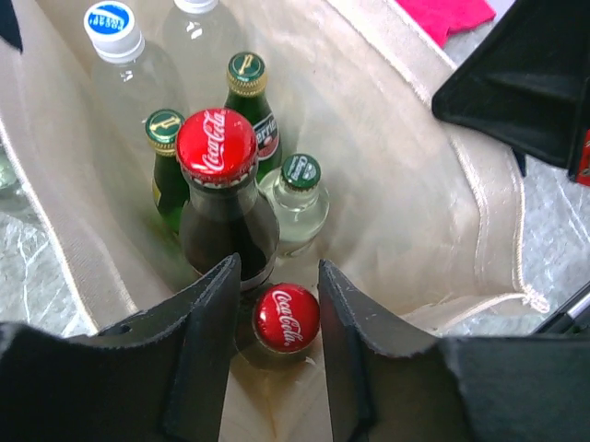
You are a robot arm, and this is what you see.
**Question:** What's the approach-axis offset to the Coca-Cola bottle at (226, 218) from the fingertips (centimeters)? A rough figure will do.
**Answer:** 2 centimeters

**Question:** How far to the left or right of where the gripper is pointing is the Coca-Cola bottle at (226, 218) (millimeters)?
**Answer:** 24 millimeters left

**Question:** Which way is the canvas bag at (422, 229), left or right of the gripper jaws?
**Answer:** right

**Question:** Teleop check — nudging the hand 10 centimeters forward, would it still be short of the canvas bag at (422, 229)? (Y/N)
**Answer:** N

